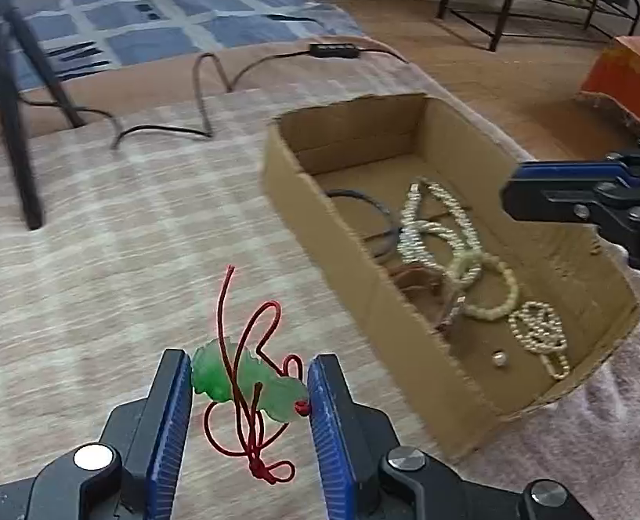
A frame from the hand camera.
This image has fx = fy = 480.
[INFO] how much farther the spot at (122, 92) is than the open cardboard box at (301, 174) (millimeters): 146
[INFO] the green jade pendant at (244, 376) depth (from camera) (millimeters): 119
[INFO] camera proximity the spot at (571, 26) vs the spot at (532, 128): spot at (532, 128)
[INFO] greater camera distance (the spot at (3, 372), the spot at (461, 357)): spot at (461, 357)
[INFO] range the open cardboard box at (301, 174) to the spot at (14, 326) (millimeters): 203
